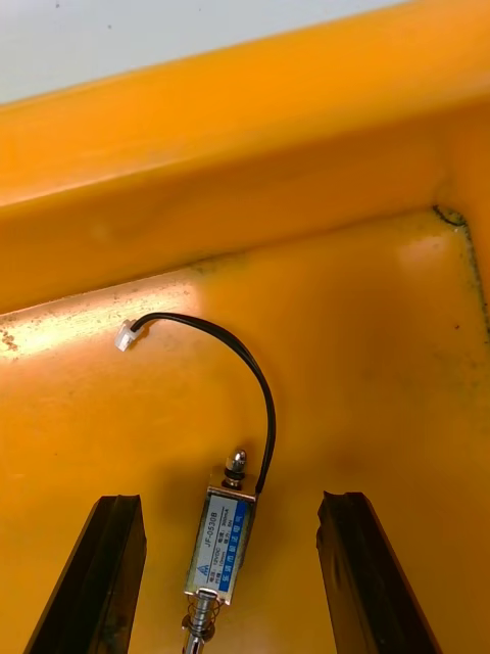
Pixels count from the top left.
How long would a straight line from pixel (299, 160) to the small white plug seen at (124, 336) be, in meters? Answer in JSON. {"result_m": 0.07}
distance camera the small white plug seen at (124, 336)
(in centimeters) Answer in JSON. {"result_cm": 12}
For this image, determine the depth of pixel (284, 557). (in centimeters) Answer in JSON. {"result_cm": 12}
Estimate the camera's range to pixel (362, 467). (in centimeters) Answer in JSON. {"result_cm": 12}
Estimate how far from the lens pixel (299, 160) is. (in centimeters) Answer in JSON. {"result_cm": 6}
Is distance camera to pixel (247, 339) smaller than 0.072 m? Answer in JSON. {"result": false}
